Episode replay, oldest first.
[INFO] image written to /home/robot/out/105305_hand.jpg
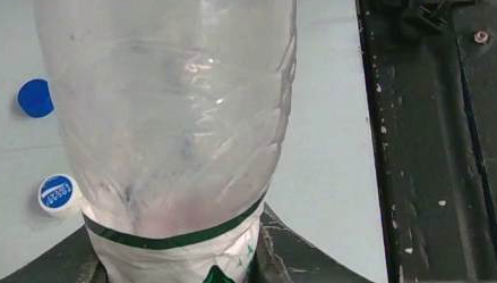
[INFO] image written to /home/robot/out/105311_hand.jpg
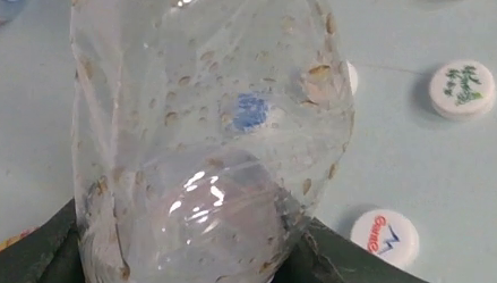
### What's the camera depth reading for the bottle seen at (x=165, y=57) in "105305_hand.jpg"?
~7.6 cm

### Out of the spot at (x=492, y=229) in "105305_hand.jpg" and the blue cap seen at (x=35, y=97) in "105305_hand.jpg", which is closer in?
the spot at (x=492, y=229) in "105305_hand.jpg"

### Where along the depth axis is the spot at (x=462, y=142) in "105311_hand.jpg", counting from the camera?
~25.7 cm

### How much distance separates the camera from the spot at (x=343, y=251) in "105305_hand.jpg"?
~31.9 cm

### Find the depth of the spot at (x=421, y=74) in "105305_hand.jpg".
~36.3 cm

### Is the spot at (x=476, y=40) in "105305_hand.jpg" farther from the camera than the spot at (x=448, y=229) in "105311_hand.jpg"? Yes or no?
yes

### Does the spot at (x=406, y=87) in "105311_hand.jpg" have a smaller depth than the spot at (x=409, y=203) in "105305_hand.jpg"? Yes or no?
yes

